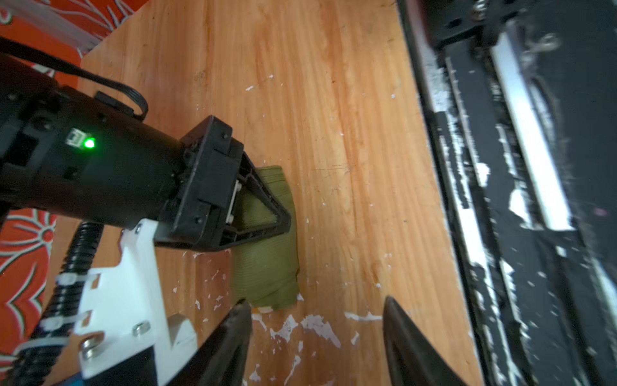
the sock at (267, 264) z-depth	172 millimetres
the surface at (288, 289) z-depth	183 millimetres
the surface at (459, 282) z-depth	152 millimetres
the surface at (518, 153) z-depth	153 millimetres
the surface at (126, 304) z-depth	112 millimetres
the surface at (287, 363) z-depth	196 millimetres
